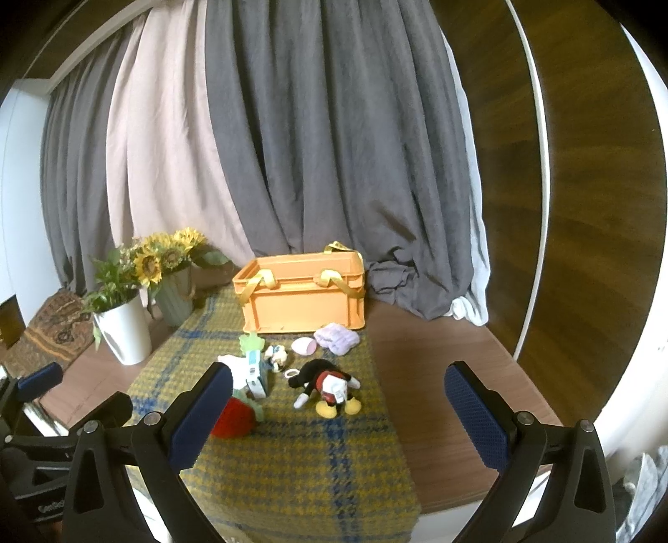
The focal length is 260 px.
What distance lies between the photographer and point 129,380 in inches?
15.87

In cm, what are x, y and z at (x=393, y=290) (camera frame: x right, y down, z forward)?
(15.8, 1.0, 71.5)

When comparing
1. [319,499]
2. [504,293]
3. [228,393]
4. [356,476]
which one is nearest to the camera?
[228,393]

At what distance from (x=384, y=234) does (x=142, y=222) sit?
2.497 ft

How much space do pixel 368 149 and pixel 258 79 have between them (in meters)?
0.37

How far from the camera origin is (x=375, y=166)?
0.57m

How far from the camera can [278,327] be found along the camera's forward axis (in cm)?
58.1

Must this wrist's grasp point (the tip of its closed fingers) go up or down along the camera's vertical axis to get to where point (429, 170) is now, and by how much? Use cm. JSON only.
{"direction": "up", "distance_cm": 28.5}

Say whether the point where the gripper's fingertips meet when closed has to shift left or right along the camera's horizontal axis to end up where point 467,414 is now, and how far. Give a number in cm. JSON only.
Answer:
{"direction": "right", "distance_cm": 4.7}

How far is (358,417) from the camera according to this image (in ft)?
1.15

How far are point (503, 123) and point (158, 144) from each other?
93.0 cm

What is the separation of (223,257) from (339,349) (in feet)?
1.52

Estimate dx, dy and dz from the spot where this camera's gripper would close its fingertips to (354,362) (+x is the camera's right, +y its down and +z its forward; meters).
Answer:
(0.031, 0.109, 0.348)

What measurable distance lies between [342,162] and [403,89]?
0.26m

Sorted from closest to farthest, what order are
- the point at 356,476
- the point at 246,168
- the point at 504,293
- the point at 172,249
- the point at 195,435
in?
the point at 195,435, the point at 356,476, the point at 504,293, the point at 172,249, the point at 246,168

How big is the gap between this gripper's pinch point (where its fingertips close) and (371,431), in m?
0.26

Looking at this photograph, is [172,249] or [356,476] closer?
[356,476]

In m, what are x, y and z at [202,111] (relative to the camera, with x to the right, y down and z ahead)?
(-0.424, -0.548, 0.583)

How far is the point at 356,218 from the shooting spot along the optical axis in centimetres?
69.3

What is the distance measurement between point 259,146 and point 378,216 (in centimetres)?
37.9

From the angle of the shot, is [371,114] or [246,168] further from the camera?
[246,168]

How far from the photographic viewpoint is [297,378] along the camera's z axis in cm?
41.3

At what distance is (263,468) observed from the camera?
0.868 feet

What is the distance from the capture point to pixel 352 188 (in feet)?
2.14

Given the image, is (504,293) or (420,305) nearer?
(504,293)

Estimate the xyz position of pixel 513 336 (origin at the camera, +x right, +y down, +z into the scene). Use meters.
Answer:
(0.370, 0.104, 0.442)

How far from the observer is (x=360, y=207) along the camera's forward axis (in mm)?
661
